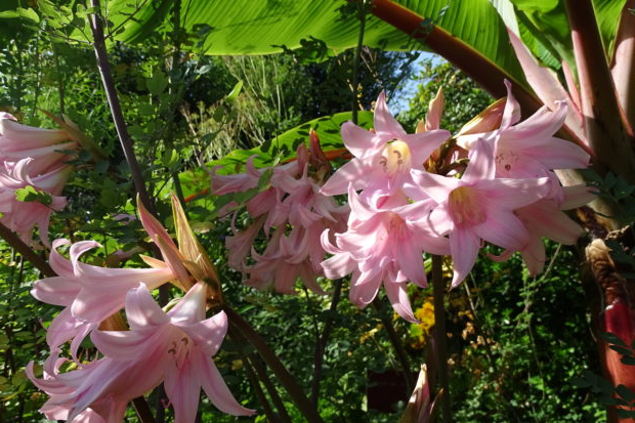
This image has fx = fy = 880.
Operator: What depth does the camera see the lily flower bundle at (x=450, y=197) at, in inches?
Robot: Around 24.6 in.
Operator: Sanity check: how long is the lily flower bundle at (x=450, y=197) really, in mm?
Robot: I'd put the lily flower bundle at (x=450, y=197) at 205 mm.
